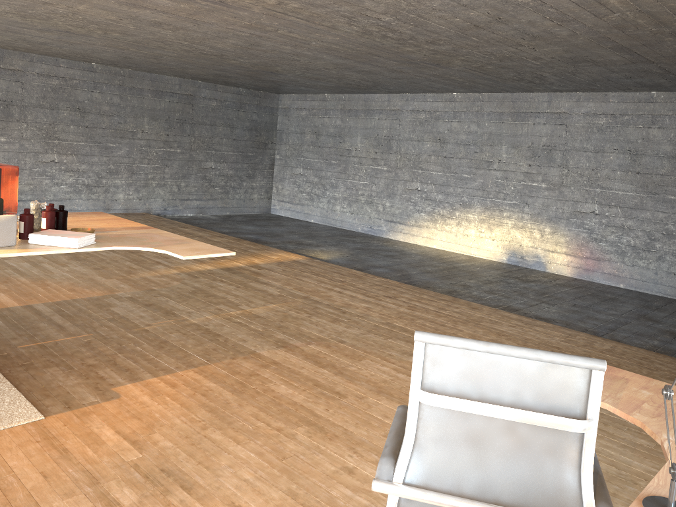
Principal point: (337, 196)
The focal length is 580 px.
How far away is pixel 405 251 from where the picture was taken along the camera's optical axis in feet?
30.2

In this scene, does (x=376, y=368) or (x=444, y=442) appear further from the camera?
(x=376, y=368)

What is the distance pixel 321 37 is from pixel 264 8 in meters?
1.14

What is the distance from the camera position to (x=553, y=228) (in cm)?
843

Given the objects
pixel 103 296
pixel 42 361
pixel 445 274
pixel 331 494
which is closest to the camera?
pixel 331 494

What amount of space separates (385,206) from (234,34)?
17.5 ft

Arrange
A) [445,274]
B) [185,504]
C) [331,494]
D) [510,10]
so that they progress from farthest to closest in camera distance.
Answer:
[445,274], [510,10], [331,494], [185,504]

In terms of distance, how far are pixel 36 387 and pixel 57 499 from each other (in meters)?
1.11

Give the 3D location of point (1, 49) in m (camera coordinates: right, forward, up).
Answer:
(-5.01, 8.67, 2.20)

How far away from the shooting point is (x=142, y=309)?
4.77 meters

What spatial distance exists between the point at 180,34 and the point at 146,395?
4155mm

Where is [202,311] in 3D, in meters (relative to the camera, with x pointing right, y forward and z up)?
(-1.13, 4.88, -0.96)

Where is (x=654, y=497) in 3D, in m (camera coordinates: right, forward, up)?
(0.69, 1.28, -0.66)

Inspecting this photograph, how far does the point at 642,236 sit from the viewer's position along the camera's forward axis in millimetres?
7609

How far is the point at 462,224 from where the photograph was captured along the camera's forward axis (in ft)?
31.1

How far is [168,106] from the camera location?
10744 millimetres

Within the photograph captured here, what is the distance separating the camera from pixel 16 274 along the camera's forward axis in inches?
218

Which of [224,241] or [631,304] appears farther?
[224,241]

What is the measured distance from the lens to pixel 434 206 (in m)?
9.86

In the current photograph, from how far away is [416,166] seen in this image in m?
10.1

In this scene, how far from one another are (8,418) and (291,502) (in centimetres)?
150

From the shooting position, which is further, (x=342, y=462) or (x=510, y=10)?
(x=510, y=10)

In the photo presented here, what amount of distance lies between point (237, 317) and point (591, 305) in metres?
4.15
